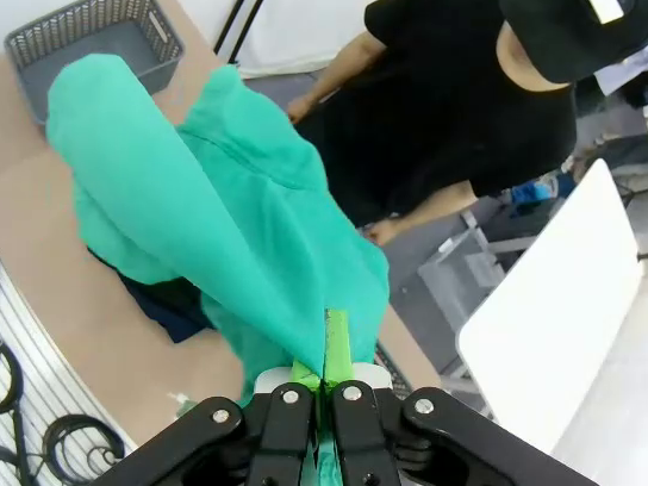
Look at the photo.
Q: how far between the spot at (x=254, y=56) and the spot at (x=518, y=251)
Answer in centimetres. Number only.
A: 170.3
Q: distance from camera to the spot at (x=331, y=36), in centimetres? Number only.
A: 181.4
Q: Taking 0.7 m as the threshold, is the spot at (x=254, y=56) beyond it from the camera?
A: yes
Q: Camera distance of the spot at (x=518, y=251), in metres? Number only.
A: 2.257
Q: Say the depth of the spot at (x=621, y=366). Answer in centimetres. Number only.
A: 176.8
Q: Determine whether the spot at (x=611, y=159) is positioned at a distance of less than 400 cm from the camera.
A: yes
